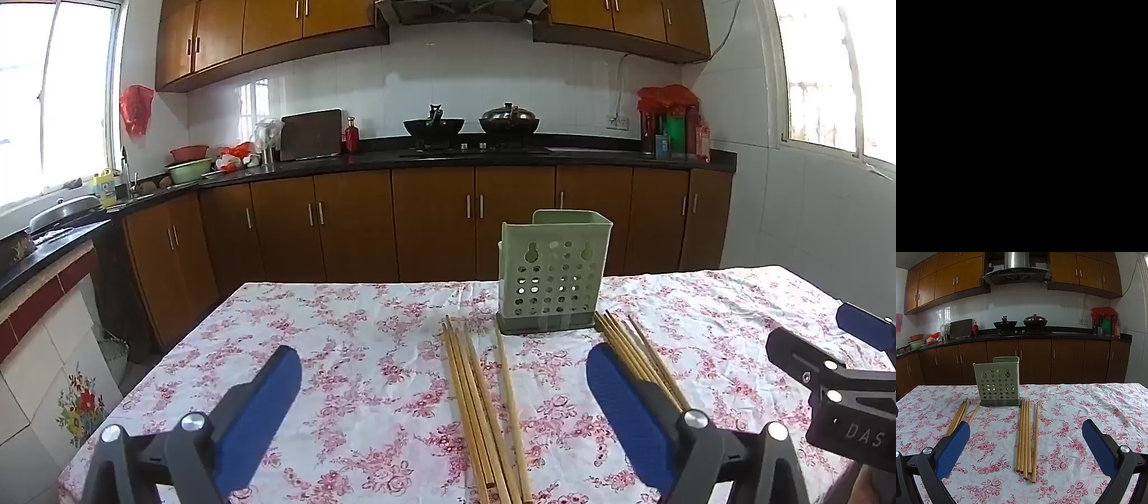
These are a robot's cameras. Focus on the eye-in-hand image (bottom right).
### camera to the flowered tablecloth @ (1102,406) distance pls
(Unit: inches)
I'd say 15.0in.

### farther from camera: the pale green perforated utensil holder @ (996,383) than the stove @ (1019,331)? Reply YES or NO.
NO.

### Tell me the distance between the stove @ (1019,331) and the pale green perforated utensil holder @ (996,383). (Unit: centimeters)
Looks like 143.0cm.

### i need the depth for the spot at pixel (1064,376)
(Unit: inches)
Close to 63.6in.

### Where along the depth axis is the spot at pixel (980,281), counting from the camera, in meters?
Around 1.392m.

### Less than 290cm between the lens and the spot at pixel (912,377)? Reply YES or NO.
YES.

